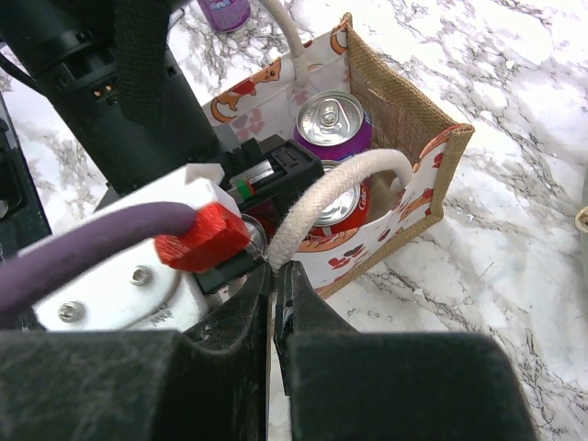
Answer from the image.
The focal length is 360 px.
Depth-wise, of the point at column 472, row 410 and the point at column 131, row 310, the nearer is the point at column 472, row 410.
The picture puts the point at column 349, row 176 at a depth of 0.138 metres.
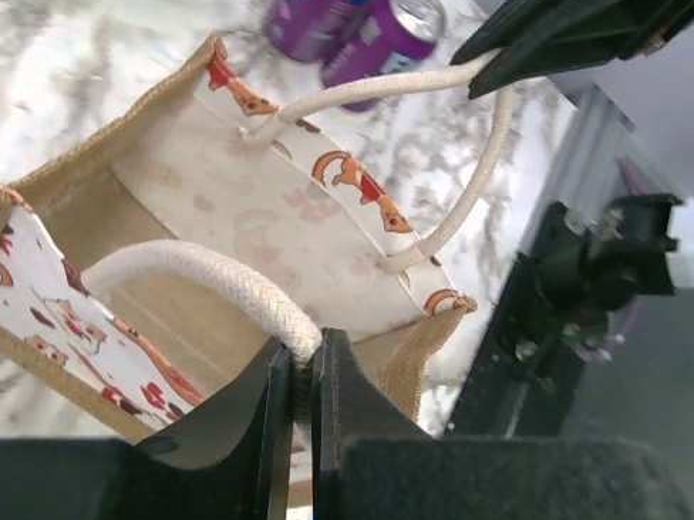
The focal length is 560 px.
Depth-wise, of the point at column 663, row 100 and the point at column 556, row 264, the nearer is the point at column 556, row 264.
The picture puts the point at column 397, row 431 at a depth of 0.080 metres.
